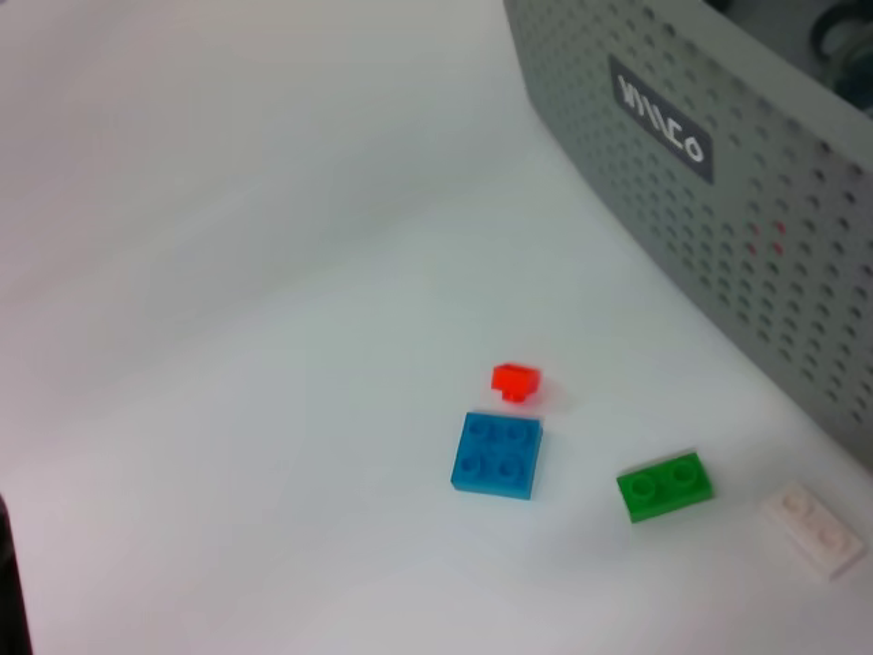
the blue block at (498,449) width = 31 mm
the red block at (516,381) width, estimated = 18 mm
